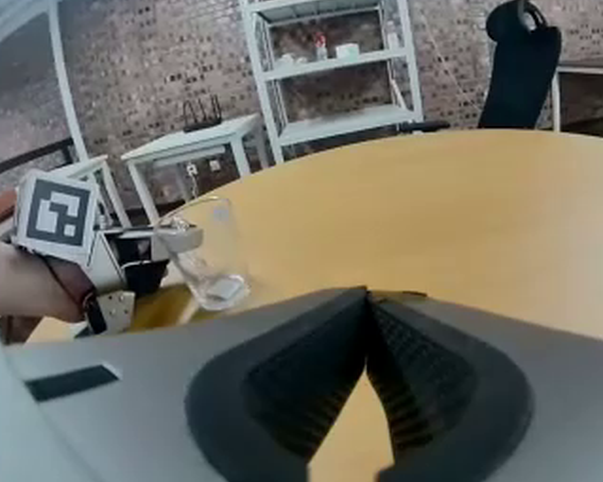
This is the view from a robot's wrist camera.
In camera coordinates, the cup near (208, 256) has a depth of 29.8 centimeters.
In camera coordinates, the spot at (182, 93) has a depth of 225.9 centimeters.
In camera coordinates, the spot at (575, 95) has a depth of 176.0 centimeters.
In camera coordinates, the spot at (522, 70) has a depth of 60.5 centimeters.
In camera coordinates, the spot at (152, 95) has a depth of 230.3 centimeters.
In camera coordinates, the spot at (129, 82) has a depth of 226.0 centimeters.
